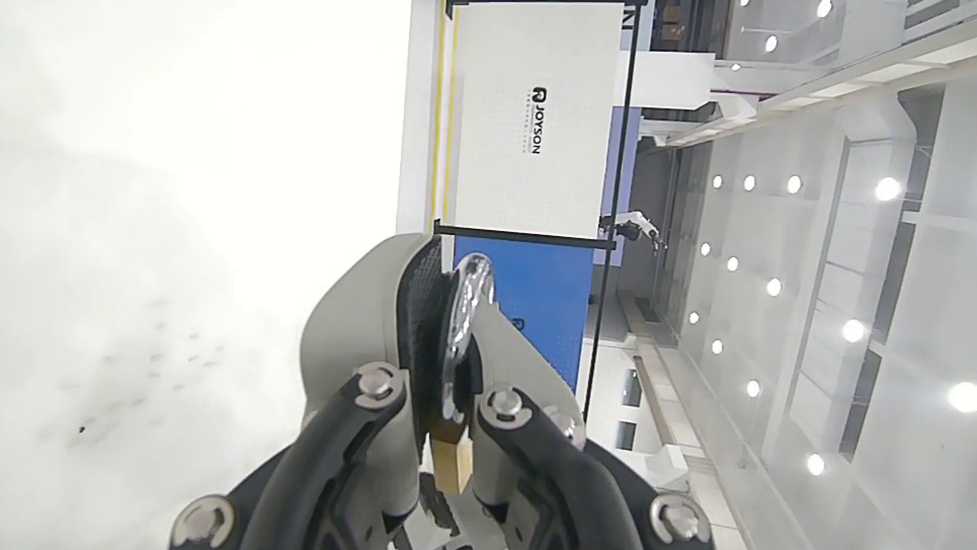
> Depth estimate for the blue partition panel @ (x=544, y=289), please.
The range from the camera to the blue partition panel @ (x=544, y=289) is 3.106 metres.
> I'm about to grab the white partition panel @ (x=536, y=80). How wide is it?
Width-wise, the white partition panel @ (x=536, y=80) comes in at 0.882 metres.
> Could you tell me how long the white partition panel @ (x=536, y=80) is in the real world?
Judging from the image, the white partition panel @ (x=536, y=80) is about 1.301 metres long.
